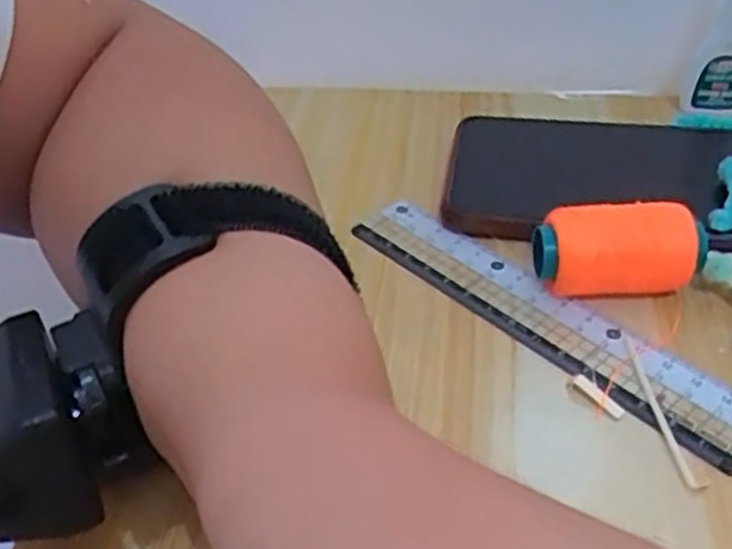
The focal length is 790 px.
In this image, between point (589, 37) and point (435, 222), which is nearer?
point (435, 222)

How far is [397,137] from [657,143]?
0.12 meters

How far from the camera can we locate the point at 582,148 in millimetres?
370

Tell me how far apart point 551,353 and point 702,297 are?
66 millimetres

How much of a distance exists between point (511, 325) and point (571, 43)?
0.30m

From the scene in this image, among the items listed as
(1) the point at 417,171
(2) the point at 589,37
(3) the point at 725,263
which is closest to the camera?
(3) the point at 725,263

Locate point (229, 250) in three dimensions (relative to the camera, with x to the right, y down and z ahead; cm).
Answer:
(-3.2, -0.6, 18.8)

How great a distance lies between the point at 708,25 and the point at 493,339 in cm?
22.7

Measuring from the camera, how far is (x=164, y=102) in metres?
0.24

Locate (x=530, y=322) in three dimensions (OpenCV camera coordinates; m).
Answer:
(0.056, 0.016, 0.266)

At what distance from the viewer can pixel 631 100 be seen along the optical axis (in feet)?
1.28

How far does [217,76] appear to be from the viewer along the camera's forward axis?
25.7 centimetres

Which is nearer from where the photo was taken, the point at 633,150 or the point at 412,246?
the point at 412,246

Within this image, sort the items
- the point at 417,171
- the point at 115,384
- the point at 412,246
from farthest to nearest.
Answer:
the point at 417,171 → the point at 412,246 → the point at 115,384

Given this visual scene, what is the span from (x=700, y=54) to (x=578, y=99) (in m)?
0.09

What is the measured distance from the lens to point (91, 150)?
0.23 metres

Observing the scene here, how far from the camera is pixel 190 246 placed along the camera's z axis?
189 mm

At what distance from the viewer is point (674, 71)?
19.14 inches

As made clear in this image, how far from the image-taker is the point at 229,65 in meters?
0.27

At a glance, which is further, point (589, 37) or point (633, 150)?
point (589, 37)

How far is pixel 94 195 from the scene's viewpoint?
0.23 m

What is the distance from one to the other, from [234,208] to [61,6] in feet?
0.39

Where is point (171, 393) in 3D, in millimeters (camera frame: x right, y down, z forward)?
(-41, 25, 165)
